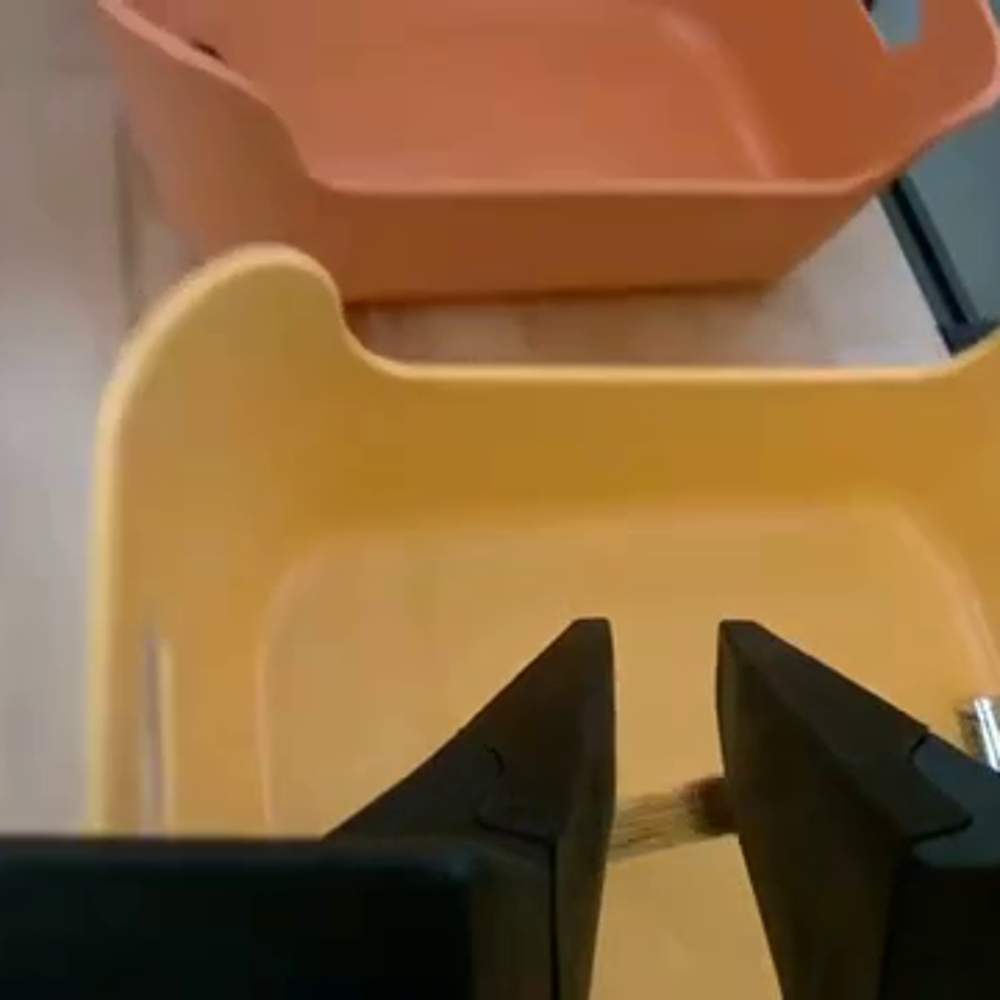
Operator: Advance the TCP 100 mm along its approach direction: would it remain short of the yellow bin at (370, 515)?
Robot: No.
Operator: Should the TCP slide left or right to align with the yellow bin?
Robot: left
